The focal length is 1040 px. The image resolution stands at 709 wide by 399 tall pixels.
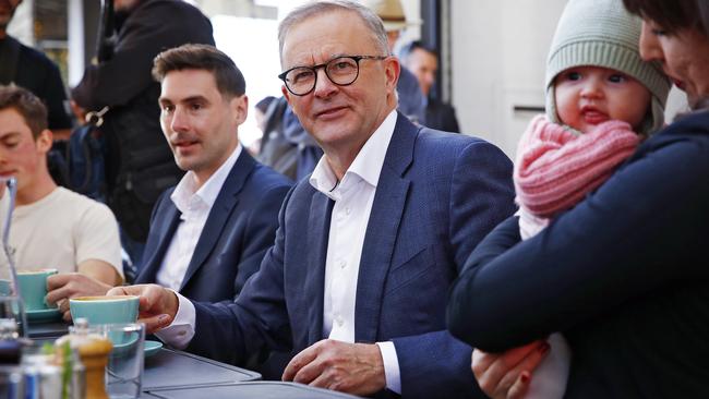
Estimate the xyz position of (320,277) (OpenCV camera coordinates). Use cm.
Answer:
(-7, 17, 224)

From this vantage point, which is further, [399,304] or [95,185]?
[95,185]

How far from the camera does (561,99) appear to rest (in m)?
1.63

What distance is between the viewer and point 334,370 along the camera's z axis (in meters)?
1.94

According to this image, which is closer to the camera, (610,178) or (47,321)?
(610,178)

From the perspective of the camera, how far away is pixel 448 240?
209cm

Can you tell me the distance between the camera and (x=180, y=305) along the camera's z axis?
7.41ft

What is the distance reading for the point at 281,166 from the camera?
4.67 meters

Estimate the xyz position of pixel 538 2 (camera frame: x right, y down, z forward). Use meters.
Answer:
(1.17, -1.26, 6.67)

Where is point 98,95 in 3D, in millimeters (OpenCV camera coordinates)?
(-939, -382, 3834)

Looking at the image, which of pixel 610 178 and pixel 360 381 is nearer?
pixel 610 178

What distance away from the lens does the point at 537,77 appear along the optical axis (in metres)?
6.81

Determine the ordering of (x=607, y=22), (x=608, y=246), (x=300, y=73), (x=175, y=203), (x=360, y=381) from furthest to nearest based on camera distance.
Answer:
(x=175, y=203) → (x=300, y=73) → (x=360, y=381) → (x=607, y=22) → (x=608, y=246)

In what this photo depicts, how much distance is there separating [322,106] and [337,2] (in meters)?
0.25

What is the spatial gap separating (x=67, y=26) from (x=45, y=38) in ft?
0.82

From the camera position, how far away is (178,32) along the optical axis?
12.7 feet

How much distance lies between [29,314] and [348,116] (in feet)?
2.81

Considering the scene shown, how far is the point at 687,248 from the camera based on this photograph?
1.32m

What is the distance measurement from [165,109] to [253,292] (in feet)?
3.29

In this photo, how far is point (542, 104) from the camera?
693 cm

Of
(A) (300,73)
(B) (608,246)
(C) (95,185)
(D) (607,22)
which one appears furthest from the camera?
(C) (95,185)

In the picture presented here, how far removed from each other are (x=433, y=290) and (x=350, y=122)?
446 millimetres

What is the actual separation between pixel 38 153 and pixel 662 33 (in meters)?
2.59
